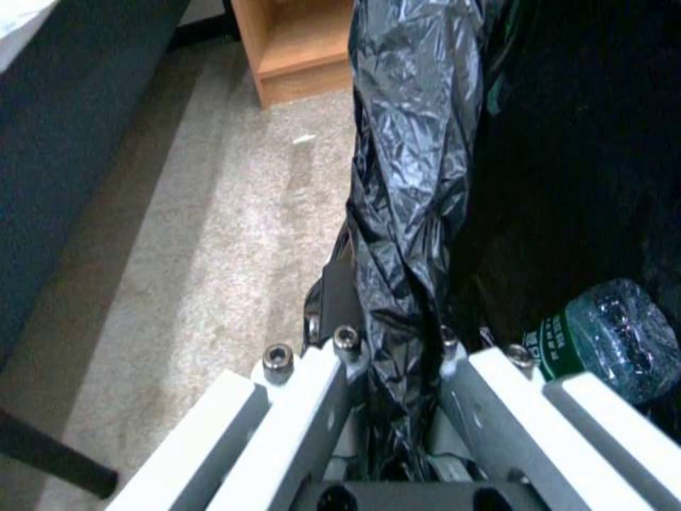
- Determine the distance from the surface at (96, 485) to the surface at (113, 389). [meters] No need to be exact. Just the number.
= 0.12
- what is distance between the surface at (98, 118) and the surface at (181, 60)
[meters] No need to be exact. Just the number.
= 0.69
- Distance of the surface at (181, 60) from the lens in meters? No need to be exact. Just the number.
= 1.05
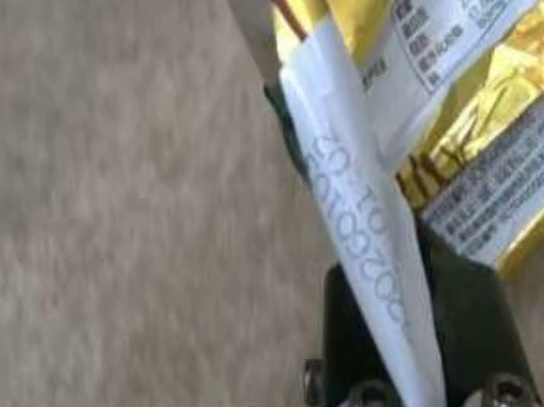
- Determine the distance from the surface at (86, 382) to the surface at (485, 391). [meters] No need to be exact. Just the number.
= 0.09
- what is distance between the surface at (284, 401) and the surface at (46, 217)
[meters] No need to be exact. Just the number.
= 0.08
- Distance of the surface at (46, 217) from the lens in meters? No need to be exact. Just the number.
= 0.17
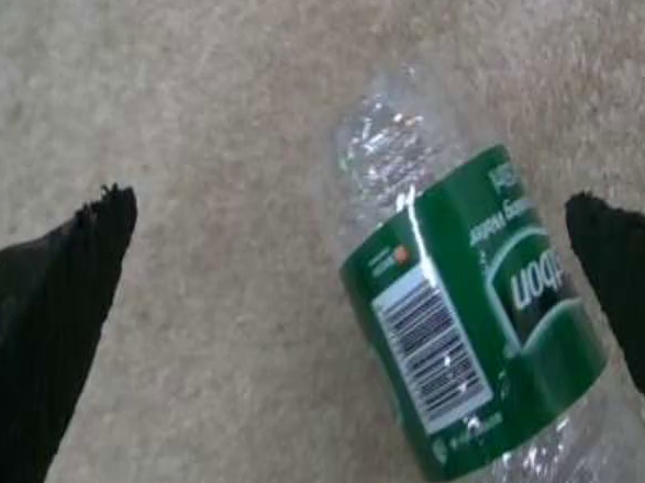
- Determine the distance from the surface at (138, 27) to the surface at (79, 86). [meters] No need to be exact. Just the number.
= 0.03
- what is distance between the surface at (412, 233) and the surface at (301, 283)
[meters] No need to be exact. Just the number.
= 0.08
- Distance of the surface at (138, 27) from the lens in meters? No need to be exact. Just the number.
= 0.23
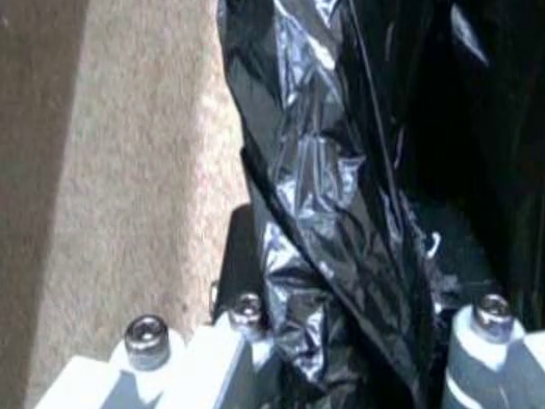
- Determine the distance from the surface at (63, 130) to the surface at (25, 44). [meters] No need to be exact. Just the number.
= 0.10
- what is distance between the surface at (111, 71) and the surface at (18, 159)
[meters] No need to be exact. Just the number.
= 0.11
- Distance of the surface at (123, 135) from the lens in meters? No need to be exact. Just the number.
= 0.45
